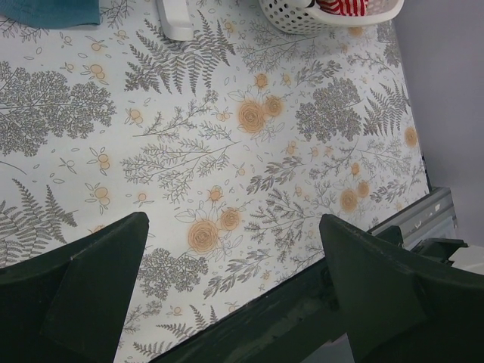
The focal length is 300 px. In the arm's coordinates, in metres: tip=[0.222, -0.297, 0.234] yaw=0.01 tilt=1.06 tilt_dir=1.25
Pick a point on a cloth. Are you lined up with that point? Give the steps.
Cloth: at (51, 14)
Where the gripper would land if it went straight down: (139, 214)
Error right in the image ≈ -0.096 m
Error up in the image ≈ 0.197 m
Image right, in the arm's axes = (cos(yaw), sin(yaw)) = (cos(0.01), sin(0.01)) = (1.000, 0.010)
Image up, in the arm's axes = (-sin(yaw), cos(yaw)) = (-0.010, 1.000)
Move = error right × image right + error up × image up = -0.096 × (1.000, 0.010) + 0.197 × (-0.010, 1.000) = (-0.098, 0.196) m
Target = tip + move = (0.222, -0.297) + (-0.098, 0.196) = (0.124, -0.101) m
Length of the move = √((-0.098)² + 0.196²) = 0.219 m
Lined up (within 0.02 m)? 0.219 ≥ 0.02, so no
